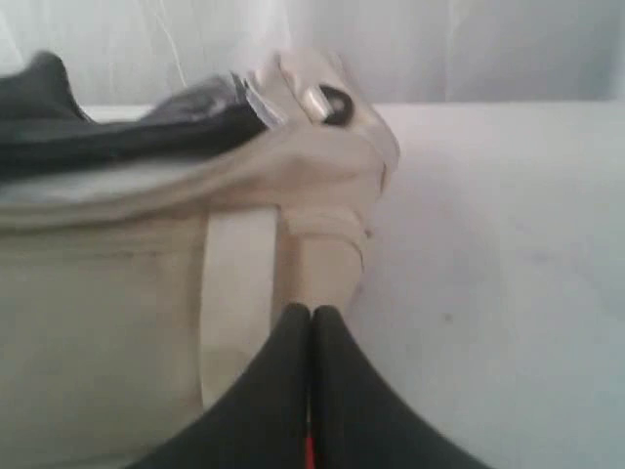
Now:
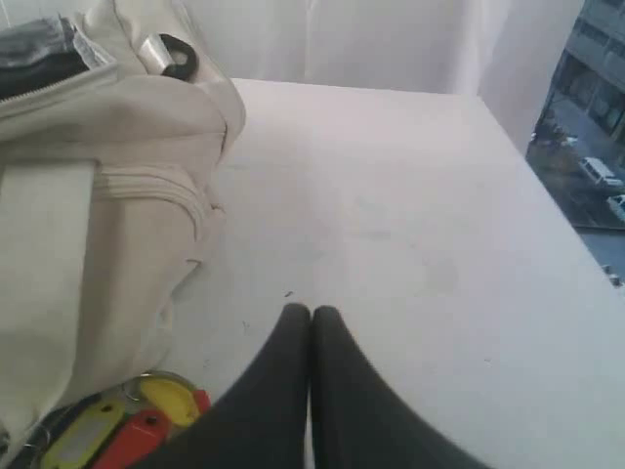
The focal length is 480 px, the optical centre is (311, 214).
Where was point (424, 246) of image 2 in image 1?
[594, 272]
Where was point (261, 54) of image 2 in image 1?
[402, 78]
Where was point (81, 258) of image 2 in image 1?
[271, 290]
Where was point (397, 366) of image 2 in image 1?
[570, 402]
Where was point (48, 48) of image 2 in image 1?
[223, 101]
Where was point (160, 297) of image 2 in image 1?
hidden
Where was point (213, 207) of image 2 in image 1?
[367, 234]
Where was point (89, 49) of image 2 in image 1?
[261, 104]
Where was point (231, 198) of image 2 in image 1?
[382, 225]
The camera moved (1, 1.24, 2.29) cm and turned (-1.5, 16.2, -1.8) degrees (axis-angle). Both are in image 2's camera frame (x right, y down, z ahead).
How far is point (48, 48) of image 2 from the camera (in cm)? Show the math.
Same point in image 1: (223, 101)
Lens distortion: small
Without the rotation = (223, 101) rotated by (1.5, -16.2, 1.8) degrees = (74, 70)
Shift in x = 74 - 48 = 26 px
Pixels from centre = 74 - 311 = -237 px
Depth = (focal length * move right - pixels from centre * move ahead) / shift = (480 * 1 - (-237) * 2.29) / 26 = (480 - (-542.73)) / 26 = 1022.73 / 26 = 39.3 cm
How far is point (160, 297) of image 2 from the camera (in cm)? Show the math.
Same point in image 1: hidden, so can't triangulate
Depth ~ 25.0 cm
